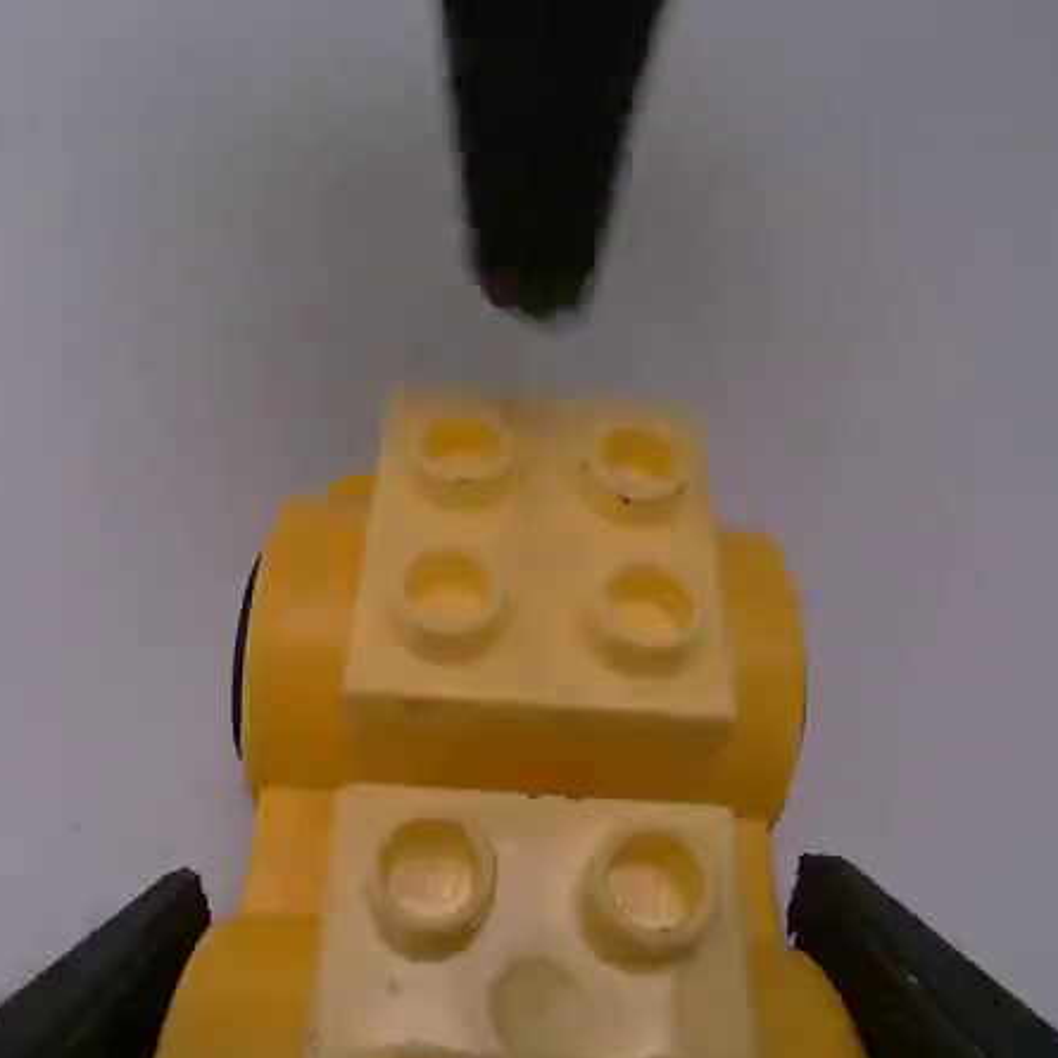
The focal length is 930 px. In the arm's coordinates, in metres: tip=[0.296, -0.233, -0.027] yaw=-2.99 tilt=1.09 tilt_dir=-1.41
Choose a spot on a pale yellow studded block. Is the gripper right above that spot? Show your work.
Pale yellow studded block: pixel (536, 975)
Where the gripper would land: (505, 916)
Offset right in the image: about 0.002 m
Offset up in the image: about -0.011 m
Image right, in the arm's axes = (cos(yaw), sin(yaw)) = (cos(-2.99), sin(-2.99)) = (-0.989, -0.151)
Image up, in the arm's axes = (-sin(yaw), cos(yaw)) = (0.151, -0.989)
Move = offset right * image right + offset up * image up = 0.002 * (-0.989, -0.151) + (-0.011) * (0.151, -0.989) = (-0.004, 0.011) m
New position = tip + move = (0.296, -0.233) + (-0.004, 0.011) = (0.292, -0.222) m
Length of the move = sqrt((-0.004)^2 + 0.011^2) = 0.012 m
Lined up (within 0.02 m)? 0.012 < 0.02, so yes
